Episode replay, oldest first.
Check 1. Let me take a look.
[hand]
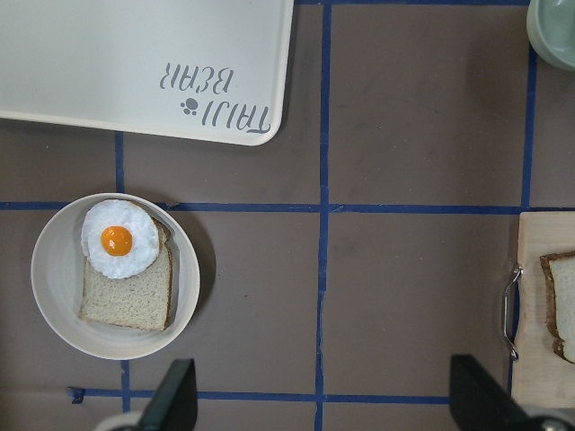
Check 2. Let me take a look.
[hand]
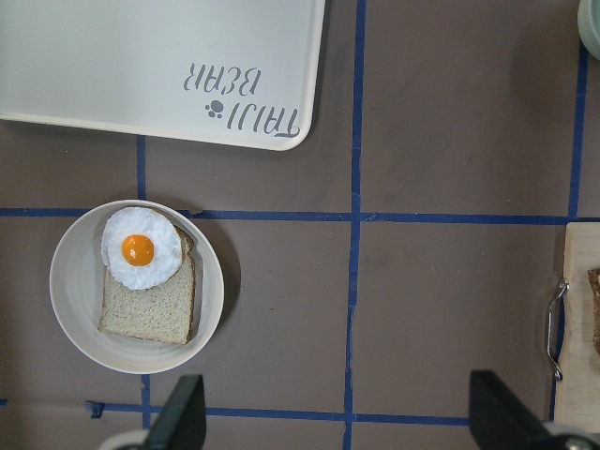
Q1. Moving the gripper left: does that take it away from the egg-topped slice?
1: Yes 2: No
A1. 2

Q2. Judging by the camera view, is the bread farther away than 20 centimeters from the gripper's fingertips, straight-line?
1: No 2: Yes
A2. 2

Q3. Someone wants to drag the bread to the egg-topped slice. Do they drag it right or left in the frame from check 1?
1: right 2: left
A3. 2

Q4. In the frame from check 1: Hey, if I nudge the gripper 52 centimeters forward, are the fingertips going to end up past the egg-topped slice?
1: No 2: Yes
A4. 2

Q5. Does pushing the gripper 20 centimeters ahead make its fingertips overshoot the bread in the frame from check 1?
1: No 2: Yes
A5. 1

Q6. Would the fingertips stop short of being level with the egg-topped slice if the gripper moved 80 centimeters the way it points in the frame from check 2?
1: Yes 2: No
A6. 2

